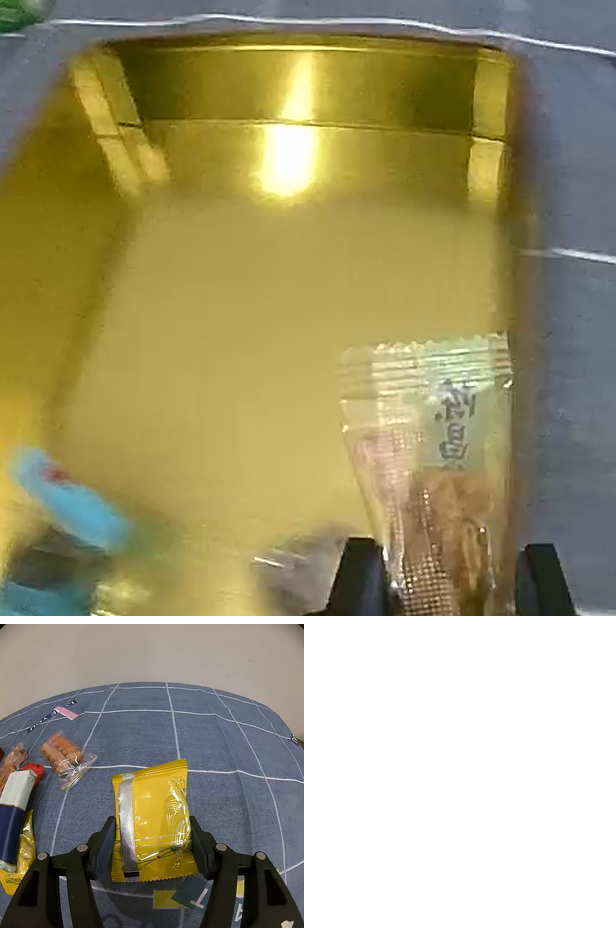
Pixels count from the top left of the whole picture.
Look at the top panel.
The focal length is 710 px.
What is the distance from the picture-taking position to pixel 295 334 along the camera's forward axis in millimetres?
235

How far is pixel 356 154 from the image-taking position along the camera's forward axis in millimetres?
274

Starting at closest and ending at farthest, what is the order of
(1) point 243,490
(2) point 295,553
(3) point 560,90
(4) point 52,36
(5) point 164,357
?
(2) point 295,553 < (1) point 243,490 < (5) point 164,357 < (3) point 560,90 < (4) point 52,36

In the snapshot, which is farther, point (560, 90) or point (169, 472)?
point (560, 90)

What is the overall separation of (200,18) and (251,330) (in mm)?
192

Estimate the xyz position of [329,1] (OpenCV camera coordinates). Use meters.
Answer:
(0.005, -0.155, 0.338)

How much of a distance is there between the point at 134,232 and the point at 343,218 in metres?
0.081

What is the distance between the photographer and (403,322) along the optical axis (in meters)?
0.231

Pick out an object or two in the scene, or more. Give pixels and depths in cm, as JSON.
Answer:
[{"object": "green-topped snack packet", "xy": [438, 498], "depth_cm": 11.3}, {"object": "gold tin", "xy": [231, 267], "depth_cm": 25.3}]

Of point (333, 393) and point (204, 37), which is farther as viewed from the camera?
point (204, 37)

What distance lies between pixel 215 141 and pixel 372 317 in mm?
108

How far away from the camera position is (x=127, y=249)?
0.865 feet

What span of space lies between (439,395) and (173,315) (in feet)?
0.474

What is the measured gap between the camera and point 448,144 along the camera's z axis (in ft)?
0.891

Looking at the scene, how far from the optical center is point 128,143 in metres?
0.294

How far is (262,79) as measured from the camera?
0.881 feet

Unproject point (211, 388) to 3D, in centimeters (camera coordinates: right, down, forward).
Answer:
(-3.2, 2.5, 22.9)

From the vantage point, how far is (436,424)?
0.388 feet
